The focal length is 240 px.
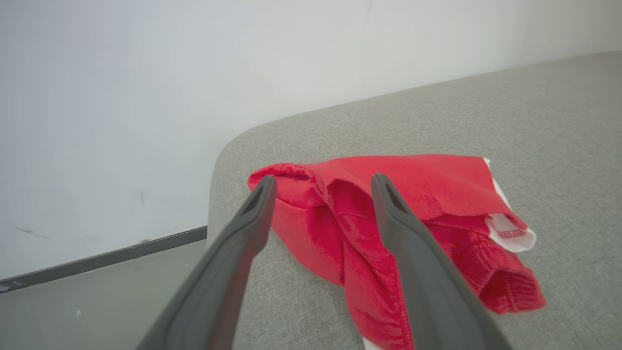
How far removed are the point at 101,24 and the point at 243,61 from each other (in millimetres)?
188

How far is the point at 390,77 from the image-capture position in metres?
0.43

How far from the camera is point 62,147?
404 millimetres

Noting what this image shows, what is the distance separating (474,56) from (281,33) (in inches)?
13.97

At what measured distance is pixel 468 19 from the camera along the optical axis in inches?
15.20

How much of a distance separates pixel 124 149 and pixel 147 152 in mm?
38

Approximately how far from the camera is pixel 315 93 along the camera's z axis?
0.43 metres

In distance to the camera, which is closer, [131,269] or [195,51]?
[195,51]

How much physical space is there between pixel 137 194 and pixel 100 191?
69 mm

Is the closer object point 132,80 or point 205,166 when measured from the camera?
point 132,80

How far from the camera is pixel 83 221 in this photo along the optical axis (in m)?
0.54

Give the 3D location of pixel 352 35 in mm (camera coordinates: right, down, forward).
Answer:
(63, -218, 373)

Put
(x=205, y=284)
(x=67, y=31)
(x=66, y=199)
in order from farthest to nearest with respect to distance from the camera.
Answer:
(x=66, y=199) → (x=67, y=31) → (x=205, y=284)

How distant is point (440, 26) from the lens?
15.28 inches

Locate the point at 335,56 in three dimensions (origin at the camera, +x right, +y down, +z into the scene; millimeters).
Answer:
(38, -193, 391)

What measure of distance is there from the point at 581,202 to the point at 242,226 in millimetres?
286

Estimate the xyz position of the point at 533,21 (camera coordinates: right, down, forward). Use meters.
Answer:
(0.396, -0.275, 0.410)

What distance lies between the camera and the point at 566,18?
1.367 ft

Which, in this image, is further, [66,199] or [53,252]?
[53,252]

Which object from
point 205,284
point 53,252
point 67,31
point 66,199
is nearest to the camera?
point 205,284

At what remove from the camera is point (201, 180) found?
0.52 m

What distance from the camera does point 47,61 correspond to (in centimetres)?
31.5

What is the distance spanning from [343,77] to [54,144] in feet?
1.71
